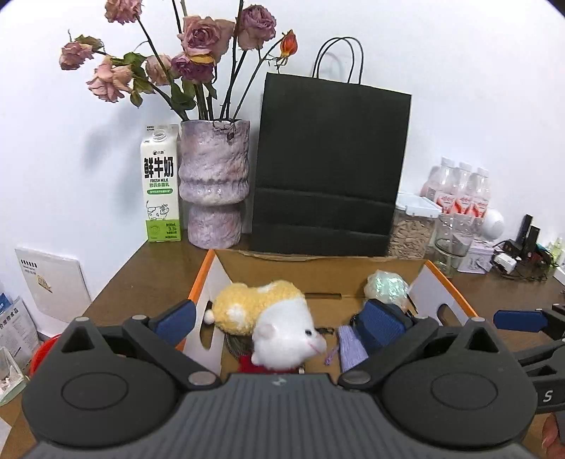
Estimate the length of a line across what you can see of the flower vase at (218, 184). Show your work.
True span ~ 12.4 cm
Opposite edges: (180, 183), (248, 185)
Span in pixels = sqrt((248 - 180)**2 + (185 - 183)**2) = 68 px
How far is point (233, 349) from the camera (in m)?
0.27
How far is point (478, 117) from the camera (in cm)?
45.9
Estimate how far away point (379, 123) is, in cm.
39.0
